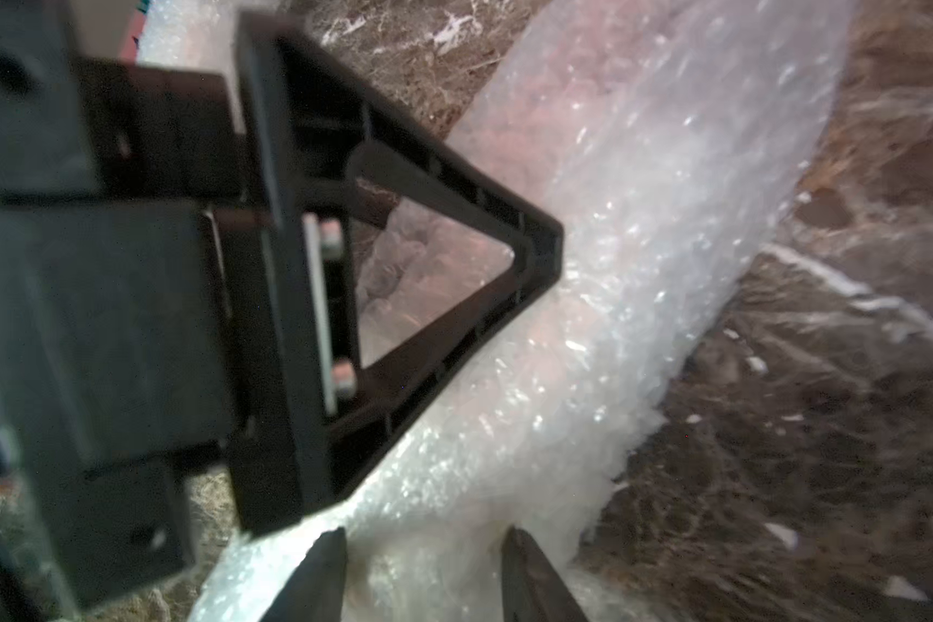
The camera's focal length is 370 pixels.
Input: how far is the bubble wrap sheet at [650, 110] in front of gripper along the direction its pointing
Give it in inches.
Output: 1.9 inches forward.
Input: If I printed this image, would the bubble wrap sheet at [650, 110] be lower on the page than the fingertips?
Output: No.
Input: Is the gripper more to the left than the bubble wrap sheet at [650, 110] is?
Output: yes
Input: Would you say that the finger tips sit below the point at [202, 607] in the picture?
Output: No.
